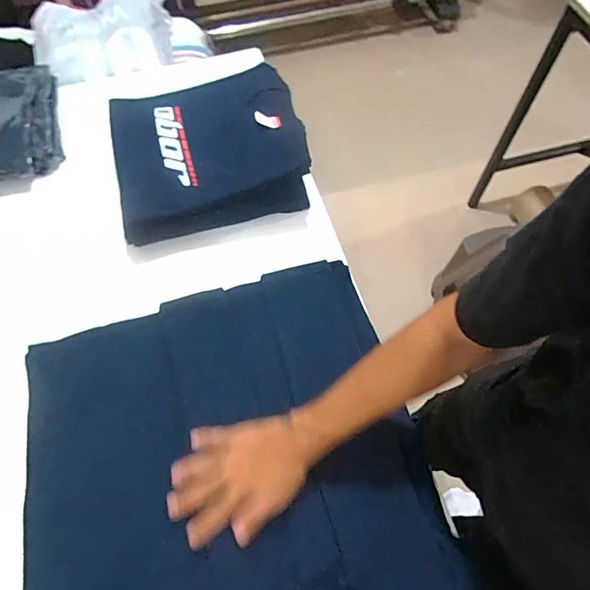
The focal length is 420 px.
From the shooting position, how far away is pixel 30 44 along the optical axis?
1150 millimetres

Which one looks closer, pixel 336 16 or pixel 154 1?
pixel 154 1

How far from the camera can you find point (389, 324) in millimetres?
1911

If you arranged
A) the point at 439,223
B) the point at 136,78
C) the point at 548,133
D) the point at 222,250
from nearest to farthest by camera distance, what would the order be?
the point at 222,250, the point at 136,78, the point at 548,133, the point at 439,223

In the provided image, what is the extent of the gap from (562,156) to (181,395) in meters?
1.76

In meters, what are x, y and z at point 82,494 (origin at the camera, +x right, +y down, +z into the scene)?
(-0.289, 0.271, 0.573)

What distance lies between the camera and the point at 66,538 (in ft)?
1.79

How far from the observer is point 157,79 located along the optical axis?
3.296 ft

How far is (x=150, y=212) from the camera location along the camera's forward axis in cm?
74.1

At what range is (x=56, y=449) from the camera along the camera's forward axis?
1.960 feet

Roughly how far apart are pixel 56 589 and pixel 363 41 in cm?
267.5

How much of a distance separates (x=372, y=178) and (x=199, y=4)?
133.2cm

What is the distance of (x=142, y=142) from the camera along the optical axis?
2.439ft

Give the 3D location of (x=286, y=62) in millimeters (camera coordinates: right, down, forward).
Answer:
(-48, -1336, 2433)

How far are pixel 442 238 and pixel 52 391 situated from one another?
1.65 metres

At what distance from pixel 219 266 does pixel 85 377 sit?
0.29 meters

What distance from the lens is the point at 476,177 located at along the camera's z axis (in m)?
2.01

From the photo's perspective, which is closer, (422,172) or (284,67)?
(422,172)

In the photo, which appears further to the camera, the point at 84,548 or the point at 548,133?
the point at 548,133

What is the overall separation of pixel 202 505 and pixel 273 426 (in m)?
0.13

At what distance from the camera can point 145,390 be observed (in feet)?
2.08

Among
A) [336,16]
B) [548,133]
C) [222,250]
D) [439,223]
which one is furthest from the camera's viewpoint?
[336,16]

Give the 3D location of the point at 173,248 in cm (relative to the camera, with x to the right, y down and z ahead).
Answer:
(-21.6, -8.2, 75.0)
